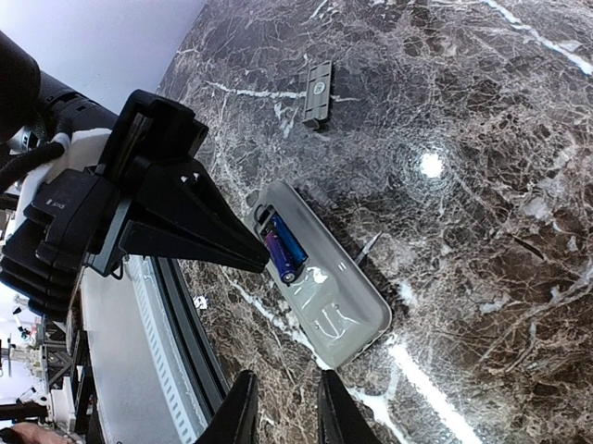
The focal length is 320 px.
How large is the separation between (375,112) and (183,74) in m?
0.42

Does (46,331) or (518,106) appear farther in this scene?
(46,331)

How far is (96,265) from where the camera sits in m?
0.15

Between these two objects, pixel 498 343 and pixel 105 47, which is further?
pixel 105 47

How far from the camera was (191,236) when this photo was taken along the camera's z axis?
15.8cm

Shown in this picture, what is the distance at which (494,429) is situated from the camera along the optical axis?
0.11 m

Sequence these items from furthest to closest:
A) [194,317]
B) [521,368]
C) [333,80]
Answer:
[194,317] > [333,80] > [521,368]

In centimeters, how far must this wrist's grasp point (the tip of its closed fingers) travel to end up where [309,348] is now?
10.7

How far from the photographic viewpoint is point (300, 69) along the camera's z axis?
25.9 cm

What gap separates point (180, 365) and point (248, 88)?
303 mm

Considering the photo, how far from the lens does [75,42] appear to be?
0.49m

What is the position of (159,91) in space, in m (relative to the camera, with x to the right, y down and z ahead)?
(-0.263, -0.270, 0.578)

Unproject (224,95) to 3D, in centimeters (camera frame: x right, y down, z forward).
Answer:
(-7.5, -15.2, 35.4)

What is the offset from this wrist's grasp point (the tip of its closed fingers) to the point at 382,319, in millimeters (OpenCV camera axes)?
(47, -4, 55)

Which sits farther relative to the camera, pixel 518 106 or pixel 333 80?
pixel 333 80

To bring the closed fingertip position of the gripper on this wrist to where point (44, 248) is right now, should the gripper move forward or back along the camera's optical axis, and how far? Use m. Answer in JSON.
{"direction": "back", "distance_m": 0.029}

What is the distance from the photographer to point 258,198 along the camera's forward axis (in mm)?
255

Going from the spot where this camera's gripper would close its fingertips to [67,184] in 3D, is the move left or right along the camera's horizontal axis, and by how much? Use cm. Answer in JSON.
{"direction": "left", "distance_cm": 7.1}

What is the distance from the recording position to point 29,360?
206.5cm

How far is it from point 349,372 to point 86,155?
0.590 feet

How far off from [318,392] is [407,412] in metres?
0.06

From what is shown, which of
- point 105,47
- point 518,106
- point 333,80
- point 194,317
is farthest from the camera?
point 105,47

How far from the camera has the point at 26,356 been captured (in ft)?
6.73

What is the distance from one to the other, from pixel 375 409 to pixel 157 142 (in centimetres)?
18.7

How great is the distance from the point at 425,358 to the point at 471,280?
0.05 metres

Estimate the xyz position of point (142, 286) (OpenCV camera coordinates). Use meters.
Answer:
(-0.207, 0.090, 0.414)

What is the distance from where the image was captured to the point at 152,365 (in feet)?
1.16
